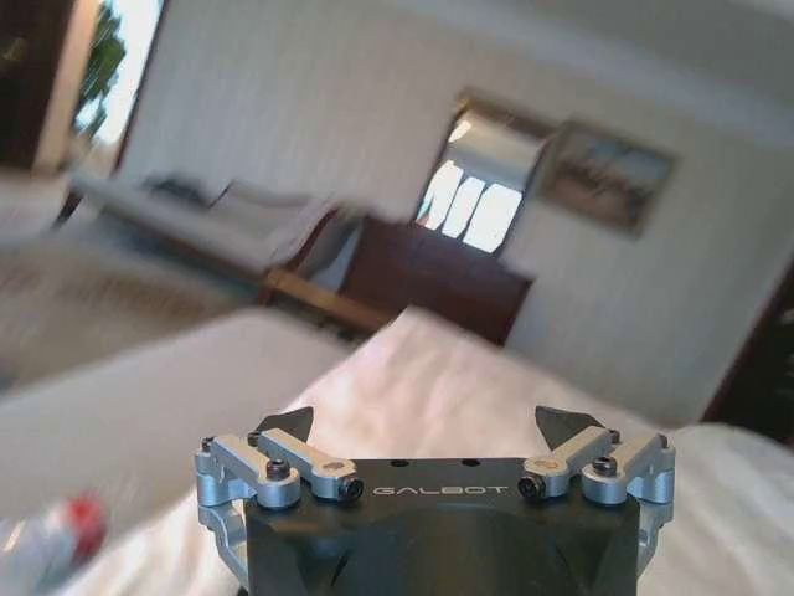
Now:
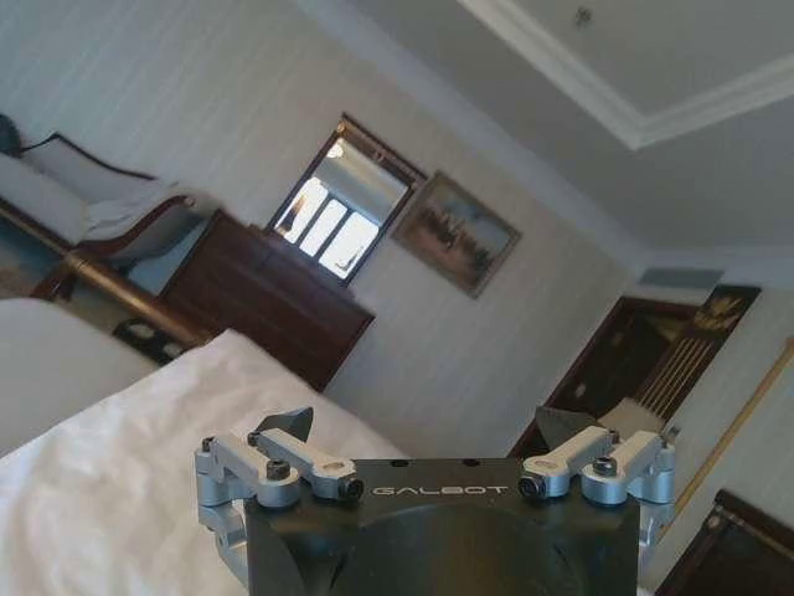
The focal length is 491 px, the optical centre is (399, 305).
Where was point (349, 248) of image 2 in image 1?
[493, 220]
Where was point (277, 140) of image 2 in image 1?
[404, 136]
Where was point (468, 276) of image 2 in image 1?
[624, 218]
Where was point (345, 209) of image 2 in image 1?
[483, 183]
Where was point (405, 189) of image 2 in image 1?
[537, 147]
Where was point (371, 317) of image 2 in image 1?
[530, 281]
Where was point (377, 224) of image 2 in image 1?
[518, 189]
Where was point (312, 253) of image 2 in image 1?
[455, 235]
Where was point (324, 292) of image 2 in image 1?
[477, 268]
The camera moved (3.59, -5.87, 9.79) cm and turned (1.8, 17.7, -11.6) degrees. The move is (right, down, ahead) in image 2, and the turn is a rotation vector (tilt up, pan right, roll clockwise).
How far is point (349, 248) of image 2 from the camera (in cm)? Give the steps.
In image 1: (493, 220)
Lens distortion: small
Without the rotation = (493, 220) rotated by (-1.8, -17.7, 11.6) degrees = (354, 242)
Disparity in y = 242 - 248 = -6 px, too small to triangulate
Estimated depth ≈ 351.4 cm
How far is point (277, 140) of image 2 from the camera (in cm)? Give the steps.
In image 1: (404, 136)
Lens distortion: small
Without the rotation = (404, 136) rotated by (-1.8, -17.7, 11.6) degrees = (284, 136)
Disparity in x = 284 - 277 = 7 px, too small to triangulate
Estimated depth ≈ 338.7 cm
